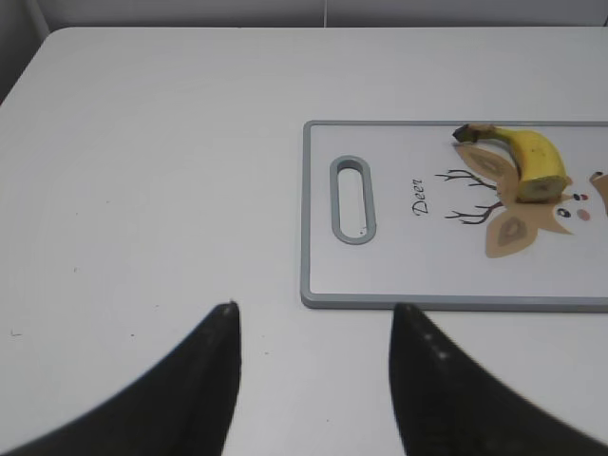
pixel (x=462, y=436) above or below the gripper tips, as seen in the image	below
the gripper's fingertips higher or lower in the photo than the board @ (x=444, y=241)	lower
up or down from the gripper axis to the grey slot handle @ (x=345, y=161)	down
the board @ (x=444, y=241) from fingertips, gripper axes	right: 116 mm, down: 94 mm, forward: 274 mm
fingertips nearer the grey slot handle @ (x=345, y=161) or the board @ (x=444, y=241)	the board
